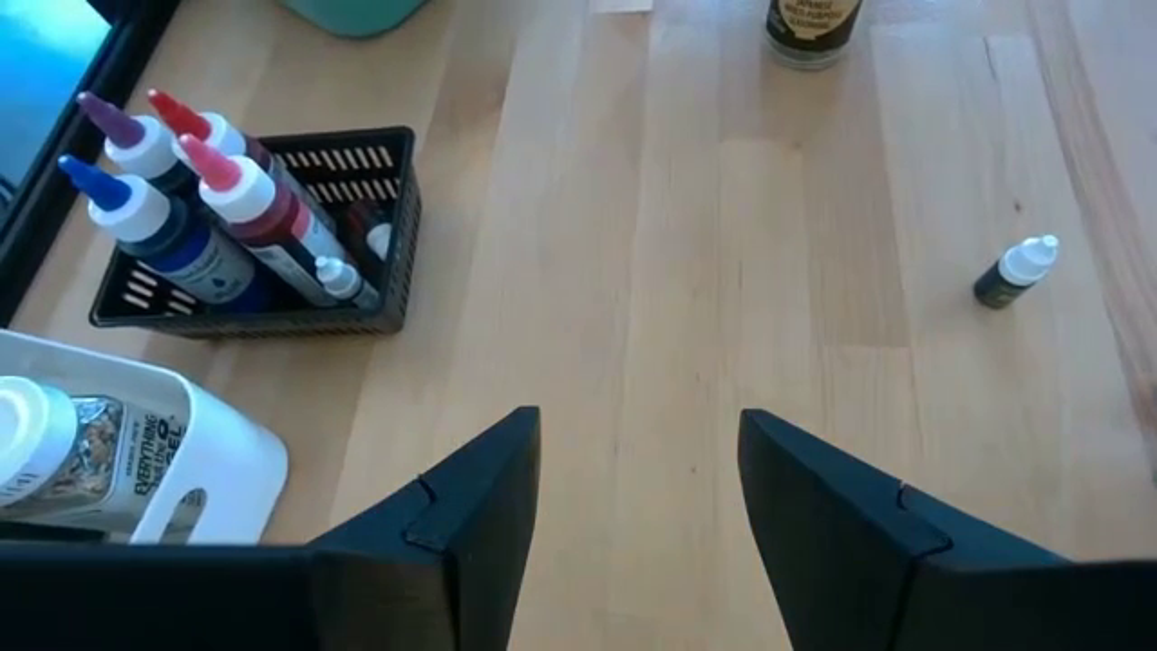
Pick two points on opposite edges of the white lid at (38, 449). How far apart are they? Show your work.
Real span ≈ 3.5 cm
Edge pixels: (38, 384), (38, 487)
Span in pixels = 487 - 384 = 103 px
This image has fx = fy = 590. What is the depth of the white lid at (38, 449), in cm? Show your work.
Distance from the camera = focal length · real span / span in pixels = 590 · 3.5 / 103 = 20.0 cm
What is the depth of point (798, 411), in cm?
28.5
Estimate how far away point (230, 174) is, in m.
0.251
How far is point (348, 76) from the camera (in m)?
0.415
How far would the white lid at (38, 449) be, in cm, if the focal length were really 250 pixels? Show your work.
Distance from the camera = focal length · real span / span in pixels = 250 · 3.5 / 103 = 8.5 cm
